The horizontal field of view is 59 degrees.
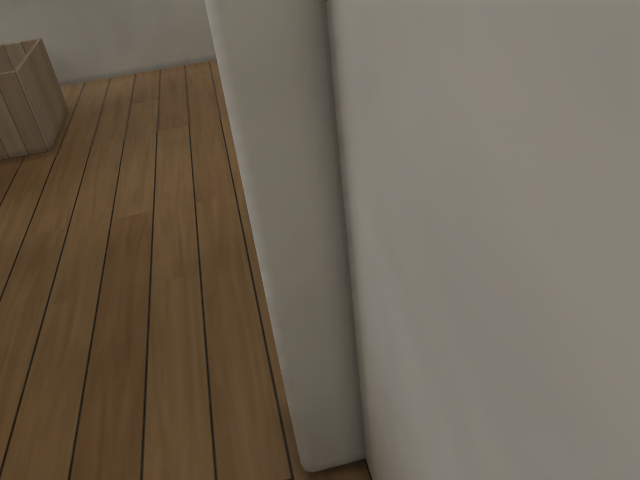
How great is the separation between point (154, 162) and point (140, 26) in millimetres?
1257

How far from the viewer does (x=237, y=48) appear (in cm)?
58.5

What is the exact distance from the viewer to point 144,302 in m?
1.496

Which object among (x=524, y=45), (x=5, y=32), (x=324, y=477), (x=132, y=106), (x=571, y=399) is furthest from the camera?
(x=5, y=32)

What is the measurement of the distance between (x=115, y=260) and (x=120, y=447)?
2.241 feet

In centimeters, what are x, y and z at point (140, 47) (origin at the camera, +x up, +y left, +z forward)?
(107.0, 99.7, 311.2)

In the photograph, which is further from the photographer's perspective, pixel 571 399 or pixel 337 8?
pixel 337 8

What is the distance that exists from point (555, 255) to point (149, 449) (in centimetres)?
106.1

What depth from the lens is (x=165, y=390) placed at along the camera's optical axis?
1238 millimetres

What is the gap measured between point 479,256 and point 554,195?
0.312 ft

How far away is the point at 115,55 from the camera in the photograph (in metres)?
3.106

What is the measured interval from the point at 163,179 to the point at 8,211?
1.798 feet

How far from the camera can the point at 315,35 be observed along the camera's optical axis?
595mm

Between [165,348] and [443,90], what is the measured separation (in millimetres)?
1164

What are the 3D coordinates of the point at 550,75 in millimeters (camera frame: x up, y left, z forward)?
(64, -90, 219)

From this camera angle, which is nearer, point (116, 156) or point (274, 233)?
point (274, 233)

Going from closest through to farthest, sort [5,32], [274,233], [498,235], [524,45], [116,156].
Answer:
[524,45], [498,235], [274,233], [116,156], [5,32]

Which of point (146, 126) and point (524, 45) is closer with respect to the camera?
point (524, 45)

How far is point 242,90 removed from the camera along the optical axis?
2.004 feet

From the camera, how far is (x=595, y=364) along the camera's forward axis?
0.757 ft

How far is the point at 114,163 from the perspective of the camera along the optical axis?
2.227 metres

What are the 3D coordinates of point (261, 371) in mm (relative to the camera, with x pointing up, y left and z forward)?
(-295, 131, 1255)

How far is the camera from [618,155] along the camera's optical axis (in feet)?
0.625
